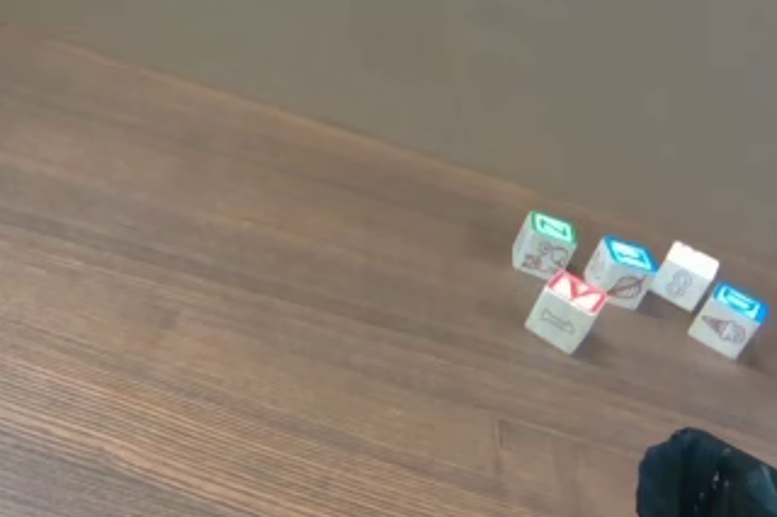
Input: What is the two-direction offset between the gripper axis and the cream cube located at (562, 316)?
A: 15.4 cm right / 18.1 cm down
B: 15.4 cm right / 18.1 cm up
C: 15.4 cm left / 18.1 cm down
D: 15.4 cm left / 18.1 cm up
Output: A
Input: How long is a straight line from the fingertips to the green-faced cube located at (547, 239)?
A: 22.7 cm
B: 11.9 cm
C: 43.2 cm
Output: C
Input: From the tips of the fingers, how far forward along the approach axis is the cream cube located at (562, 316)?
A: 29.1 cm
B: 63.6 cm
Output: A
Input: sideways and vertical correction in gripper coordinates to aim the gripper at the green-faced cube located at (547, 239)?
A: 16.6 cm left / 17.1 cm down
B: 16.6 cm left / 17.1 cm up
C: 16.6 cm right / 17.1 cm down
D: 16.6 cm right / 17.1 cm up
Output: C
